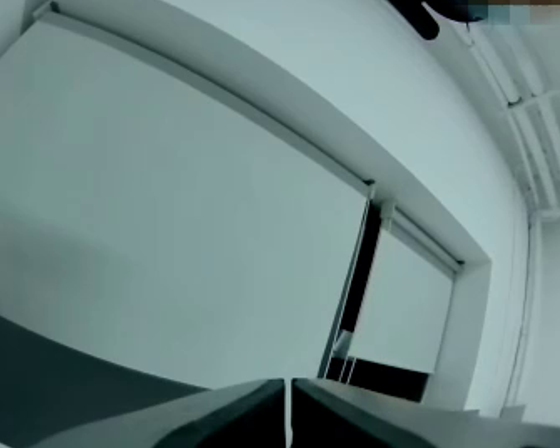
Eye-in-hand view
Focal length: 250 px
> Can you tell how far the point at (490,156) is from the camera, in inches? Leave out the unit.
53.3
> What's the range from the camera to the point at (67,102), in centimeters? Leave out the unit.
50.6
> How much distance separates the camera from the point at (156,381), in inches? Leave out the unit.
13.7
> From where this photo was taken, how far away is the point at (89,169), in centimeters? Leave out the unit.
51.5
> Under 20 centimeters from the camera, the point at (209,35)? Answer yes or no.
No
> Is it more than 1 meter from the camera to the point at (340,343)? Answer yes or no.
No
